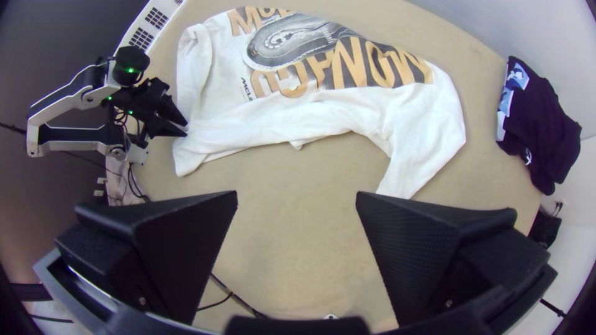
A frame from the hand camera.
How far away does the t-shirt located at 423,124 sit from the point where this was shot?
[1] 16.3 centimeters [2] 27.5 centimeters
2
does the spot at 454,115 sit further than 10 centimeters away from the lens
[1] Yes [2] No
1
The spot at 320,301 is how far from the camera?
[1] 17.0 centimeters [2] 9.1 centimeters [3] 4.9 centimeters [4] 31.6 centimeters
4
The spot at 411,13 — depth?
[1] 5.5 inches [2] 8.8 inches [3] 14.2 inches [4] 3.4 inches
3
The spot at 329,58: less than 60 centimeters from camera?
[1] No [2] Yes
2
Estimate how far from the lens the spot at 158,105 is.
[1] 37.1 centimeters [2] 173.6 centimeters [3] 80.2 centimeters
1
